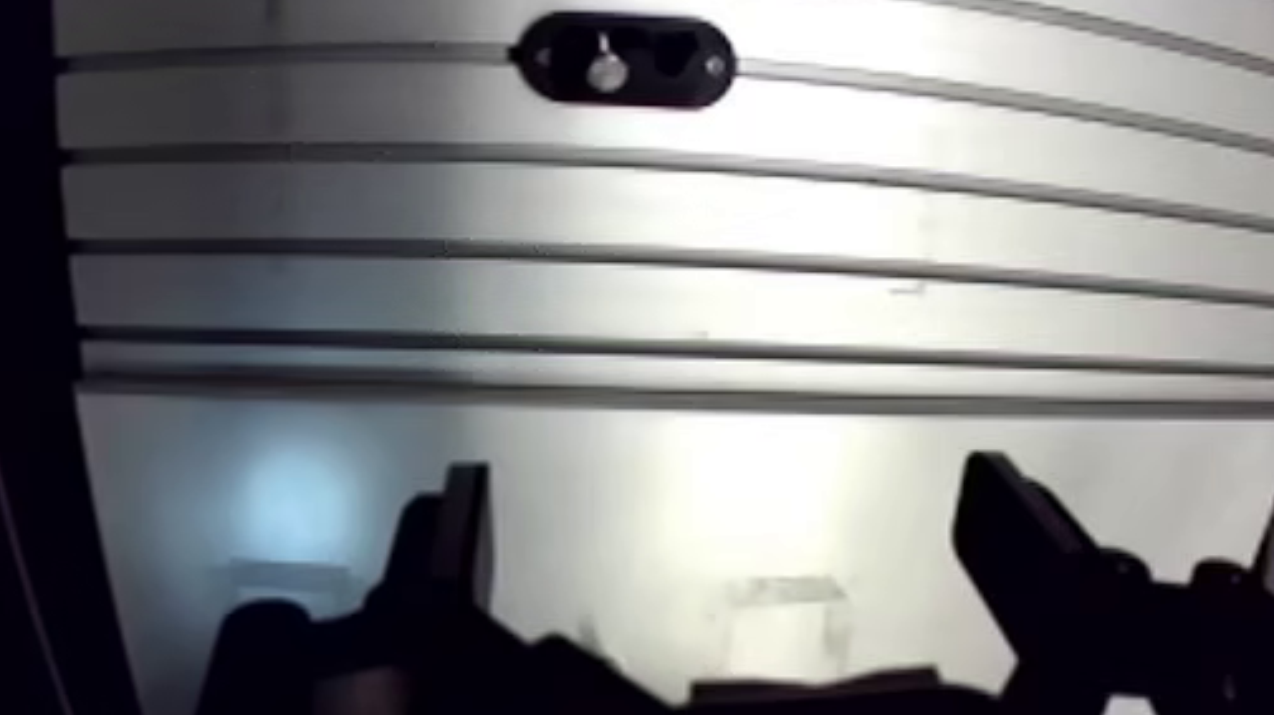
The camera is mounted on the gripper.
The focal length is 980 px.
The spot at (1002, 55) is 0.0 cm above the table.
